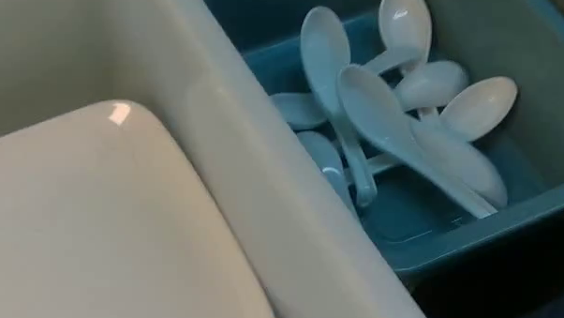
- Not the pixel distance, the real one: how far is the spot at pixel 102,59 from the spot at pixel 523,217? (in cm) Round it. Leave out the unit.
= 29
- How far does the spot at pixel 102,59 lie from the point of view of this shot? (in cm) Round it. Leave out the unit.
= 58
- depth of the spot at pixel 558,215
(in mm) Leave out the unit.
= 493
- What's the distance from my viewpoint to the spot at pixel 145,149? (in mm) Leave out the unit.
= 551
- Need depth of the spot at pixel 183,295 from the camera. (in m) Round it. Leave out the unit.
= 0.50
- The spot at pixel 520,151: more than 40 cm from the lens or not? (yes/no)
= yes
